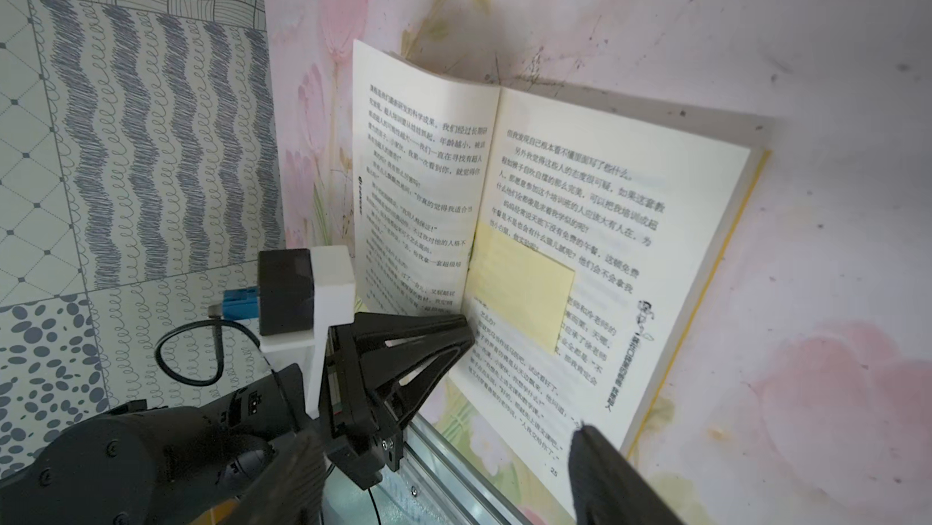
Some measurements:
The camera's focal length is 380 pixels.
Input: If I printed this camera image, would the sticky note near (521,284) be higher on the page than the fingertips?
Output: Yes.
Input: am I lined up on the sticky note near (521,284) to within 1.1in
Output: No.
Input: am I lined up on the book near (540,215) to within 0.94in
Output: No.
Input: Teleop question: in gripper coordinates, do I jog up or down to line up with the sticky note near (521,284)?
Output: Down.
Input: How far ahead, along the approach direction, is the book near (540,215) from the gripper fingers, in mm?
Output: 141mm.
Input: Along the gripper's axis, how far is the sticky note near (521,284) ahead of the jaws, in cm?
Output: 14cm.
